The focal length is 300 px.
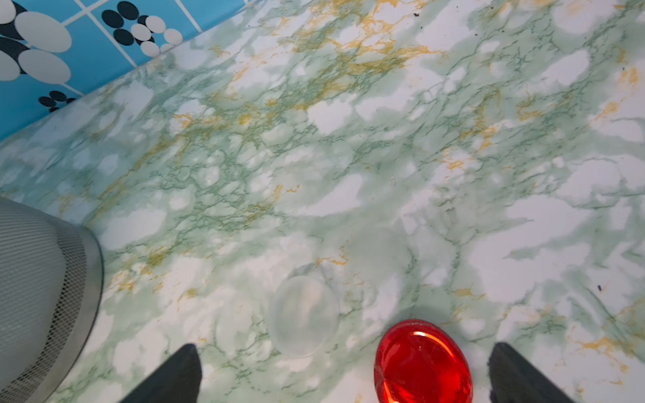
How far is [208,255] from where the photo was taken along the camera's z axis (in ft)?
0.967

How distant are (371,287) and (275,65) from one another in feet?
0.876

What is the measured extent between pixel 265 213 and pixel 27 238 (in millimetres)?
212

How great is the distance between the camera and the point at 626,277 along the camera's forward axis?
189mm

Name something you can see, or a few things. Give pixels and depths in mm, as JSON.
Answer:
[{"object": "table", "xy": [496, 158], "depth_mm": 241}, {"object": "red lid", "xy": [423, 381], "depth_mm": 193}]

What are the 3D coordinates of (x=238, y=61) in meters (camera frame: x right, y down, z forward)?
(-0.106, -0.168, 0.384)

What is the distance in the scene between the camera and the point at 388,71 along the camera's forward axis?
0.307 meters

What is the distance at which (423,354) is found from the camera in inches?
7.78

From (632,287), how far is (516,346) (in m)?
0.081

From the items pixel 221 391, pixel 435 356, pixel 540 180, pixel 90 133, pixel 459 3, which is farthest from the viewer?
pixel 90 133

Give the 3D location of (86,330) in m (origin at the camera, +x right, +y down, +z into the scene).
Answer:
(-0.224, 0.114, 0.304)

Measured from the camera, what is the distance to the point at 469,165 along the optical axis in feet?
0.810

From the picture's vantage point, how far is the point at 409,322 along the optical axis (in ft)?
0.697

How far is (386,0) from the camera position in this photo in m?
0.345

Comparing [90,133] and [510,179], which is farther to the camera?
[90,133]

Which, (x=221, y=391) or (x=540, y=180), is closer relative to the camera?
(x=540, y=180)

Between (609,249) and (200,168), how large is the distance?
36.3 centimetres

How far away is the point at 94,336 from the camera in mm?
301
